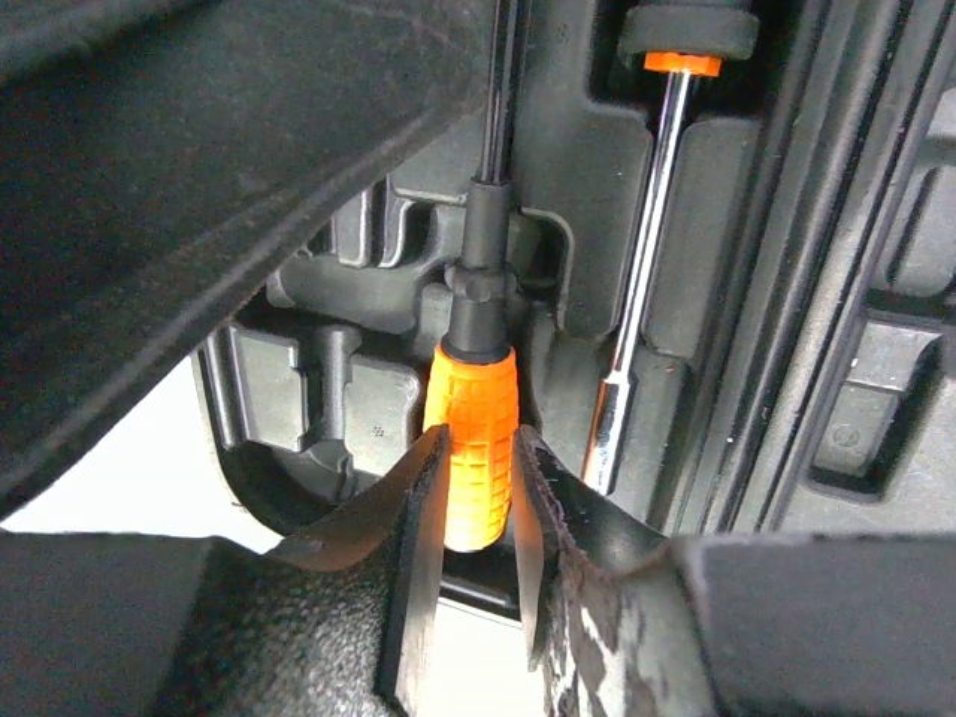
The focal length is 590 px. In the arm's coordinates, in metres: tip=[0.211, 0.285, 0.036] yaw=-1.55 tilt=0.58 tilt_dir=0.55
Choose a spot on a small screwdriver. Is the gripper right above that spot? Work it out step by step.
Small screwdriver: at (472, 381)
Where the gripper would land: (480, 438)
Error right in the image ≈ -0.002 m
Error up in the image ≈ 0.016 m
Image right, in the arm's axes = (cos(yaw), sin(yaw)) = (cos(-1.55), sin(-1.55)) = (0.021, -1.000)
Image up, in the arm's axes = (-sin(yaw), cos(yaw)) = (1.000, 0.021)
Move = error right × image right + error up × image up = -0.002 × (0.021, -1.000) + 0.016 × (1.000, 0.021) = (0.016, 0.002) m
Goal = tip + move = (0.211, 0.285) + (0.016, 0.002) = (0.227, 0.287) m
Distance to move = √(0.016² + 0.002²) = 0.016 m
Lined up (within 0.02 m)? 0.016 < 0.02, so yes
